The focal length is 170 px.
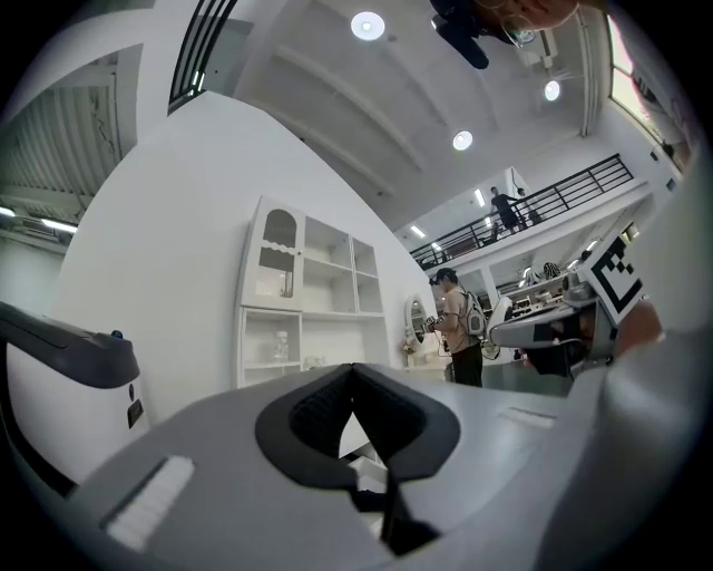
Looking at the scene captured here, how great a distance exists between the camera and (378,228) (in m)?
2.252

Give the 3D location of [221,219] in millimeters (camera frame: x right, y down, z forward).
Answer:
(-842, -411, 862)

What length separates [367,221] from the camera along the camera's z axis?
6.879 feet

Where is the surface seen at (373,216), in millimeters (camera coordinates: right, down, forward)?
(268, -945, 2262)

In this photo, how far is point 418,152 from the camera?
4.134 m

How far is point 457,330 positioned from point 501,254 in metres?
3.708

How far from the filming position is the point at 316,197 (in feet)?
5.112

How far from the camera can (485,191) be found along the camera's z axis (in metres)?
4.453

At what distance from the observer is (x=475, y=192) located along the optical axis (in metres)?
4.673

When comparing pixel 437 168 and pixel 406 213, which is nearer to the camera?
pixel 437 168

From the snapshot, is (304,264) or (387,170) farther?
(387,170)

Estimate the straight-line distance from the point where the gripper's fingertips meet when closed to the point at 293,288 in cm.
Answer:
77.5

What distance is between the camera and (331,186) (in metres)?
1.792

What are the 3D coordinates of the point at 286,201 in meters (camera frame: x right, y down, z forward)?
(-0.569, -0.698, 1.278)

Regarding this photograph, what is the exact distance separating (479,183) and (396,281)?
566.3 centimetres

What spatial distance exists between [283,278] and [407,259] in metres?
2.170

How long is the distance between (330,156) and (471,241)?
4854 millimetres

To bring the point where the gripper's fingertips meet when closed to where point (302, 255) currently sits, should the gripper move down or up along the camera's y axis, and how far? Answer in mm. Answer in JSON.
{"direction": "up", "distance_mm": 212}

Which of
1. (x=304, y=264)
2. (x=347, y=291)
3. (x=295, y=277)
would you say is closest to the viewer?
(x=295, y=277)

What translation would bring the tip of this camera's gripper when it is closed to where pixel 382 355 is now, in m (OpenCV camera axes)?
(0.209, 0.498, 1.126)

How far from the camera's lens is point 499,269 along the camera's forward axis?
3844mm

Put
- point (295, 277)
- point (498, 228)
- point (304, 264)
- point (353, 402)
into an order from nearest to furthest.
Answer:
point (353, 402)
point (295, 277)
point (304, 264)
point (498, 228)

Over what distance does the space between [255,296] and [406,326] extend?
1.684 m

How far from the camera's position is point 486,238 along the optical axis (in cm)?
398.0

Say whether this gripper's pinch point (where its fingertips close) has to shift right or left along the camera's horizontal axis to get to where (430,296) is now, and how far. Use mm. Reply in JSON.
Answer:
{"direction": "right", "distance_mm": 1328}

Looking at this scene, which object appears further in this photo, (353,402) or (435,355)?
(435,355)

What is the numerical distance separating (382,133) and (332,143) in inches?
57.24
